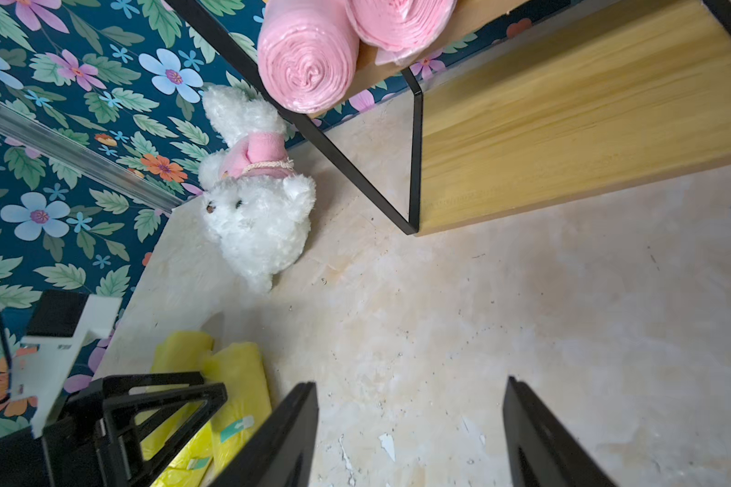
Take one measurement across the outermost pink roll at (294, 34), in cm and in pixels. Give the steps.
Physical size ≈ 4.3 cm
Edges: (259, 34), (355, 34)
Size in pixels = 355 - 259 = 96 px
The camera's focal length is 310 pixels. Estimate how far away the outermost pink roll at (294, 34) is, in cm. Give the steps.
Distance from the camera = focal length * physical size / size in pixels = 310 * 4.3 / 96 = 13.9 cm
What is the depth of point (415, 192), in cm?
33.5
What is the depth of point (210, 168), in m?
0.508
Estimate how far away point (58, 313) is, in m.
0.208
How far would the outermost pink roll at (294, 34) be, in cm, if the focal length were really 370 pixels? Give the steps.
Distance from the camera = focal length * physical size / size in pixels = 370 * 4.3 / 96 = 16.6 cm
